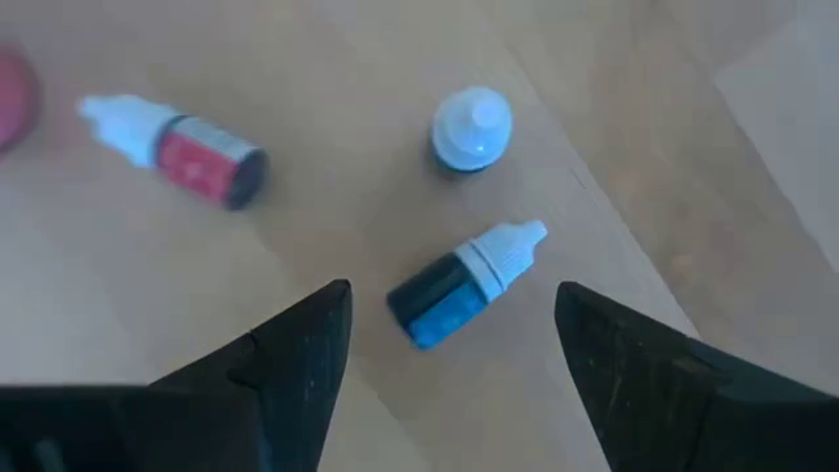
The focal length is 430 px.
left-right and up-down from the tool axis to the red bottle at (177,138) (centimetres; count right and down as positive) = -7.4, -4.1
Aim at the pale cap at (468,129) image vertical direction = up
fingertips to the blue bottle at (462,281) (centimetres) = 0.9
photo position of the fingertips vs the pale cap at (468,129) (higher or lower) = lower
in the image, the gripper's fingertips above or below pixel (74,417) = above
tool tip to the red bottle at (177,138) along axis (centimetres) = 1.6
